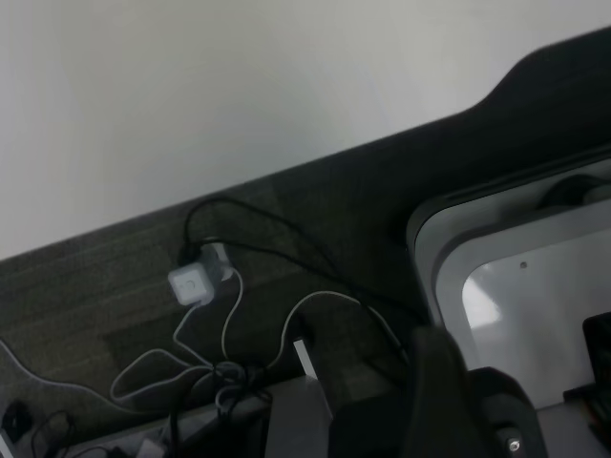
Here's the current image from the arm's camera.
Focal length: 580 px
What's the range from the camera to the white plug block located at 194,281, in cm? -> Somewhere near 141.3 cm.
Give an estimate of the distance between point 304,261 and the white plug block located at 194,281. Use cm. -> Looks like 35.4 cm.
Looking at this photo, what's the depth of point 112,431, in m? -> Depth: 1.836 m.
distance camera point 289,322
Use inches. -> Somewhere near 67.8 in.
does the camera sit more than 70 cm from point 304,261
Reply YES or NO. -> YES
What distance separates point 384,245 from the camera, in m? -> 1.629 m from the camera.
